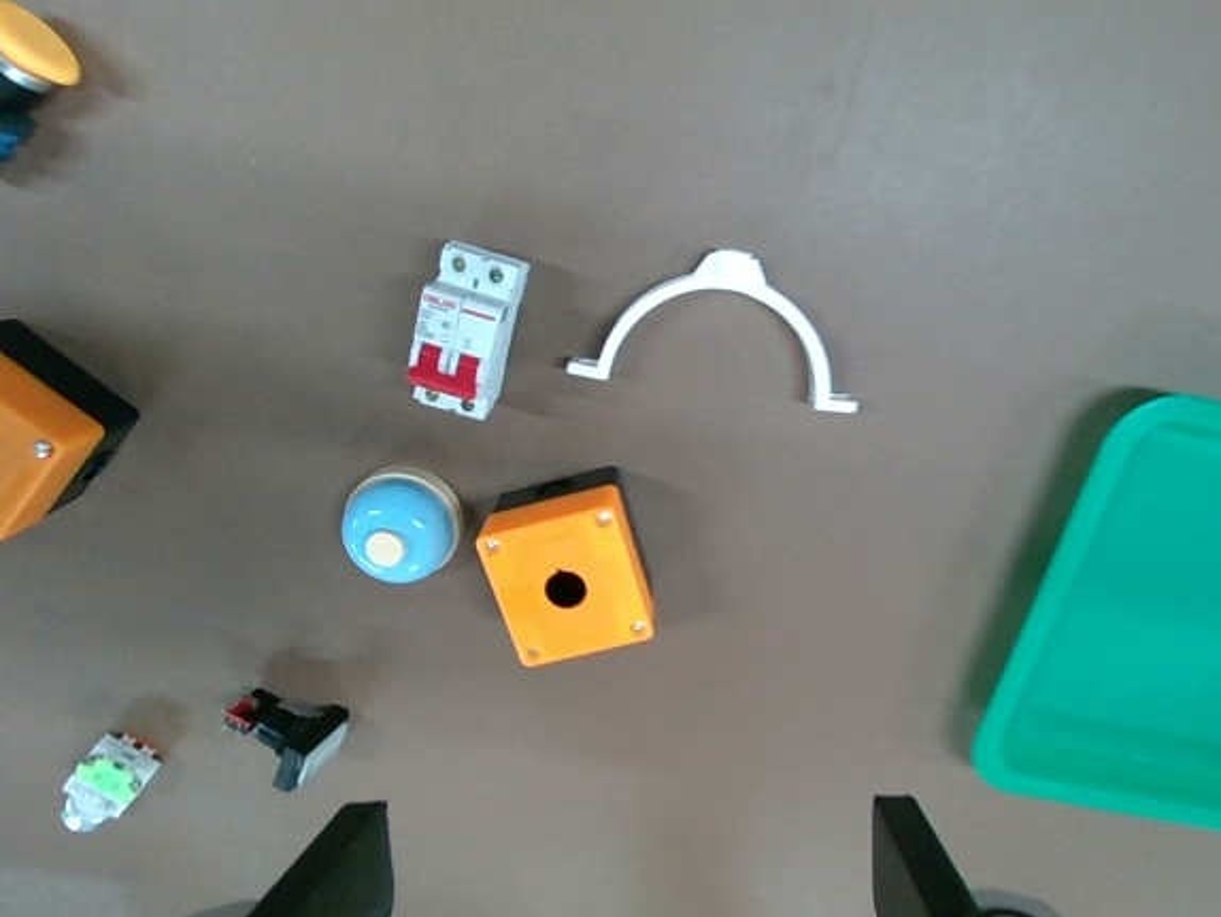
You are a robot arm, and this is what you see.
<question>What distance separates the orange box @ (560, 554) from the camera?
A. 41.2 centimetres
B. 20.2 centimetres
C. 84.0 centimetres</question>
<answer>A. 41.2 centimetres</answer>
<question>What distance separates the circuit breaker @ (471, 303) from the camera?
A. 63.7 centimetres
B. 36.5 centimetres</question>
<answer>B. 36.5 centimetres</answer>
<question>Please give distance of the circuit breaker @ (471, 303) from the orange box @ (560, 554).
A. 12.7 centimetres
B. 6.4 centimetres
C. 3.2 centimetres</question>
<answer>A. 12.7 centimetres</answer>
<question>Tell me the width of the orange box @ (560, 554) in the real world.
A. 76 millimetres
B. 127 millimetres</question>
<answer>A. 76 millimetres</answer>
